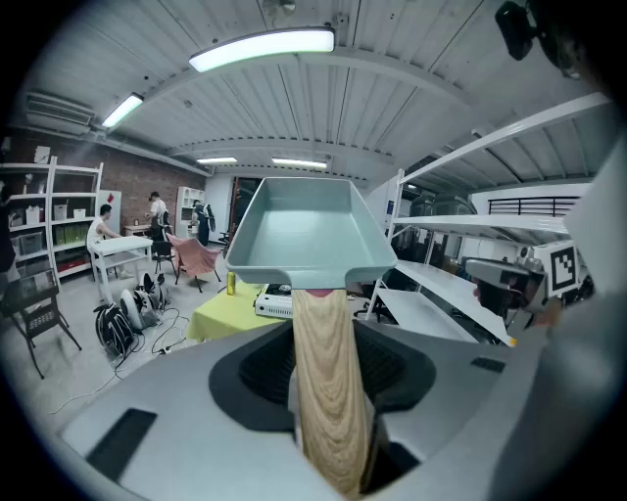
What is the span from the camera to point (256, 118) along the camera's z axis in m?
1.906

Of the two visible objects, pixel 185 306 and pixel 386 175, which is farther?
pixel 386 175

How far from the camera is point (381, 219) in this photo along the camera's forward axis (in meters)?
4.640

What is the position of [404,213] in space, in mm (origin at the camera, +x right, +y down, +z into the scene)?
(3189, -1318, 4816)

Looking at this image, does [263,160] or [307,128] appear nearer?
[307,128]

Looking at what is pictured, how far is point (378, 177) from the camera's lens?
12.072 ft

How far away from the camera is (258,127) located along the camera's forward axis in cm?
217.9

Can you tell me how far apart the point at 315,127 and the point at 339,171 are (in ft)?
6.999

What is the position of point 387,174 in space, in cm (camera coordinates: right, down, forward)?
(174.2, -184.2, 317.2)

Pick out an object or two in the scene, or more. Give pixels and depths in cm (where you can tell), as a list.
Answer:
- stove (276, 300): 70.6 cm
- pale wood handle (328, 391)
- pan (309, 231)

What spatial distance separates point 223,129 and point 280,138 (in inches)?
46.18

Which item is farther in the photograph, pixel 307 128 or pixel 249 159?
pixel 249 159

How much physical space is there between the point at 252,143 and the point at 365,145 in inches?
90.47

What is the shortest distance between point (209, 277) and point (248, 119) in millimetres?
2934

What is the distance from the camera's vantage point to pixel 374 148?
2.420 metres

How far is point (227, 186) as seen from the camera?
4512 millimetres

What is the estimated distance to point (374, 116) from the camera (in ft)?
5.191

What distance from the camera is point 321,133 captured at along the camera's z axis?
7.490 feet
